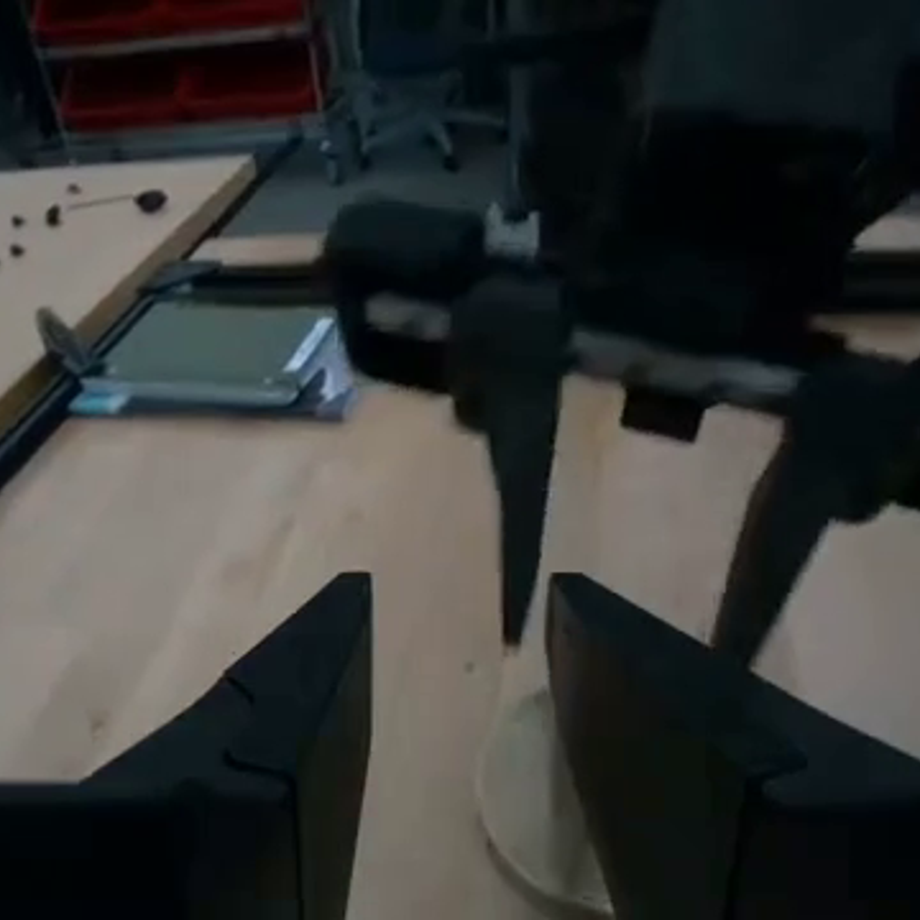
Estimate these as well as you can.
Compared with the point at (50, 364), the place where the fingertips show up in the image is lower.
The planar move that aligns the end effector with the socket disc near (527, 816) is 2 inches to the right and 7 inches down.
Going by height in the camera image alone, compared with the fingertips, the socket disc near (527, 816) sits lower.
